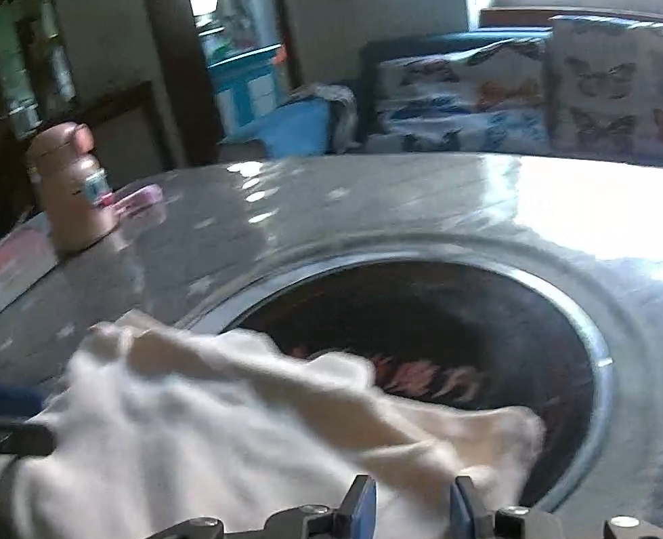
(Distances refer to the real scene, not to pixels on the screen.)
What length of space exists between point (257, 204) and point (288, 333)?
246 millimetres

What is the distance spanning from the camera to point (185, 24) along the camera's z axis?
249.8 centimetres

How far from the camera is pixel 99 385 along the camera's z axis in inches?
10.80

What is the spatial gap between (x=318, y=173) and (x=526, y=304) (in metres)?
0.34

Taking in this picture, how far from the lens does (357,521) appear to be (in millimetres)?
93

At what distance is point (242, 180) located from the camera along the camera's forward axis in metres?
0.62

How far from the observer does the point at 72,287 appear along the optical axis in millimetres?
480

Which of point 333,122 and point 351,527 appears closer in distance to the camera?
point 351,527

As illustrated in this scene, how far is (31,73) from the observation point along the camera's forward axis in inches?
121.64

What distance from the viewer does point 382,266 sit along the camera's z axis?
0.36 metres

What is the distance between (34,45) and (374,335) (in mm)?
3959

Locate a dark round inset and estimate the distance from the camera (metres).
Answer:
(445, 330), 0.284 metres

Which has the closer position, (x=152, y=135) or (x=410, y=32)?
(x=410, y=32)

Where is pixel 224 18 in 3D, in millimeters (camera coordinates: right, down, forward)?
(-920, -2059, 3700)

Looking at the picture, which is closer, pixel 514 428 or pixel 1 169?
pixel 514 428

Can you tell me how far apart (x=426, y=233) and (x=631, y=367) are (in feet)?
0.65

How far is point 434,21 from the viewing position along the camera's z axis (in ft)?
5.95

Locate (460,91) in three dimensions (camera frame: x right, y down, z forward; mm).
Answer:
(414, -623, 1625)
